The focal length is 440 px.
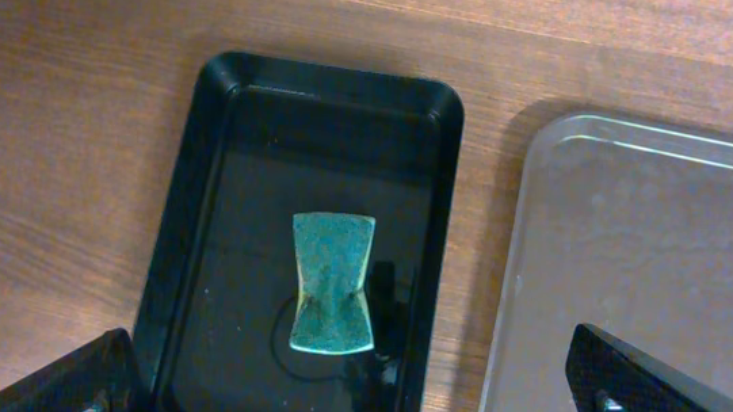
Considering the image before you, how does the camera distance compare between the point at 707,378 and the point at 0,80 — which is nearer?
the point at 707,378

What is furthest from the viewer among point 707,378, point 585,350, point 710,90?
point 710,90

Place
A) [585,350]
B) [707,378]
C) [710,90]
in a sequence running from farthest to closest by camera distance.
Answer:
[710,90] → [707,378] → [585,350]

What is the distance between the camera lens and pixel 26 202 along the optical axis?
33.5 centimetres

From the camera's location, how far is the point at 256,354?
12.32 inches

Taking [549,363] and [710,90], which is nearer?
[549,363]

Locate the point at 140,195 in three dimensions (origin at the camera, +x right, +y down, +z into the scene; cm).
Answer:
(-17.5, -0.8, 33.4)

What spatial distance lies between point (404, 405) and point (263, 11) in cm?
32.3

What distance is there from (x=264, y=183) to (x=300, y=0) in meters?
0.157

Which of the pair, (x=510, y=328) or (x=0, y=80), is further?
(x=0, y=80)

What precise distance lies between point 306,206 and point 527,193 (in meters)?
0.164

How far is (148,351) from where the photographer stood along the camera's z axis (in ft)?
0.967

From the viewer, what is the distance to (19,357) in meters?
0.316

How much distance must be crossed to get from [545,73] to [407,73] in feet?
0.354

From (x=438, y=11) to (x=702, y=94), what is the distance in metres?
0.212

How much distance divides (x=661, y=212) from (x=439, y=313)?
17.8 cm

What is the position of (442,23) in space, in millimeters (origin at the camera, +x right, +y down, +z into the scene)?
(61, -148, 353)

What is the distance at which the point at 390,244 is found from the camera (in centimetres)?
32.3

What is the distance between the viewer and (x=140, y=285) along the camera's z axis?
1.060 feet

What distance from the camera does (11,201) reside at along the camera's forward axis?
33.6 cm

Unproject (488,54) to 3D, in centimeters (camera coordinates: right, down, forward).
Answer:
(9.6, -12.0, 34.8)

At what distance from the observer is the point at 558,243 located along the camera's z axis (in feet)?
1.053

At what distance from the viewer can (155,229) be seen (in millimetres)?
330
